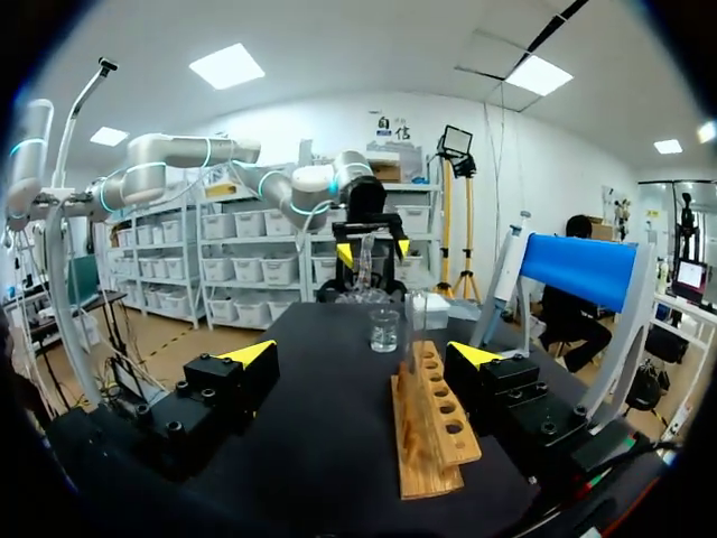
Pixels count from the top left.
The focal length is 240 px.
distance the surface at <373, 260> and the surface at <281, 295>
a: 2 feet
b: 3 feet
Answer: b
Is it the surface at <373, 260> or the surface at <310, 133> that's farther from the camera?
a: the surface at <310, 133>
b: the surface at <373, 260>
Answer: a
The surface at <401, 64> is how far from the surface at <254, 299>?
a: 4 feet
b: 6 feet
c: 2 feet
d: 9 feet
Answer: d
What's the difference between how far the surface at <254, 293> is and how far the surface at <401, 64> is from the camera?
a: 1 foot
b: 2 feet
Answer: b
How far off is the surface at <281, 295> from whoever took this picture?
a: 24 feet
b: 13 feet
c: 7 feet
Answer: c
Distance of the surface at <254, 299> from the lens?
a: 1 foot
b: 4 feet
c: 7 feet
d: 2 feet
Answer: c
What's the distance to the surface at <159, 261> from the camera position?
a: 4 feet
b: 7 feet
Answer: b
